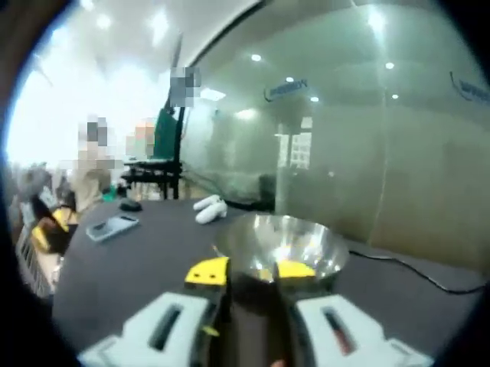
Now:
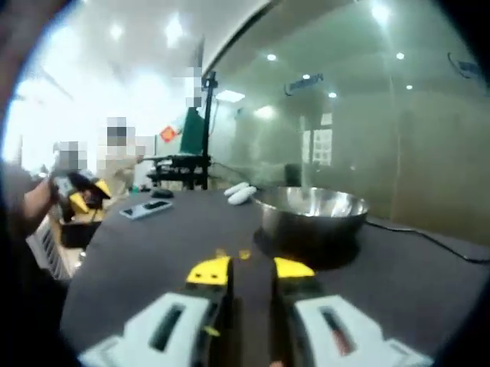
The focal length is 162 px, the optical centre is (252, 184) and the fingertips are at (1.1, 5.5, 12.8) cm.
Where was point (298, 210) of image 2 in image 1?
[266, 246]
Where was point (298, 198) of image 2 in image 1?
[268, 230]
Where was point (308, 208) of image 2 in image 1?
[278, 242]
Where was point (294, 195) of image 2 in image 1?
[264, 226]
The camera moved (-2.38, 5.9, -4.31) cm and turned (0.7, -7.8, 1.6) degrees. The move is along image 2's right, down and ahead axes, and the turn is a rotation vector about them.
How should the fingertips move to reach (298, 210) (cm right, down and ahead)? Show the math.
In image 1: (266, 246)
Lens distortion: small
Corrected for the turn = (266, 246) rotated by (-0.7, 7.8, -1.6) degrees = (291, 249)
Parallax in y = 249 - 210 = 39 px
Pixels from centre = 249 - 184 = 65 px
Depth = (focal length * move down - pixels from centre * move ahead) / parallax = (162 * 5.9 - 65 * (-4.31)) / 39 = (955.8 - (-280.15)) / 39 = 1235.95 / 39 = 31.7 cm
Right of the camera: about 9.4 cm
Down from the camera: about 5.3 cm
Offset = (right, down, depth) - fingertips = (9.4, 5.3, 31.7) - (1.1, 5.5, 12.8) = (8.3, -0.2, 18.9) cm
Between the fingers? no
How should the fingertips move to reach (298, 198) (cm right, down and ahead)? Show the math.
In image 1: (268, 230)
Lens distortion: small
Corrected for the turn = (268, 230) rotated by (-0.7, 7.8, -1.6) degrees = (292, 232)
Parallax in y = 232 - 198 = 34 px
Pixels from centre = 232 - 184 = 48 px
Depth = (focal length * move down - pixels from centre * move ahead) / parallax = (162 * 5.9 - 48 * (-4.31)) / 34 = (955.8 - (-206.88)) / 34 = 1162.68 / 34 = 34.2 cm
Right of the camera: about 10.2 cm
Down from the camera: about 3.0 cm
Offset = (right, down, depth) - fingertips = (10.2, 3.0, 34.2) - (1.1, 5.5, 12.8) = (9.1, -2.5, 21.4) cm
Between the fingers? no
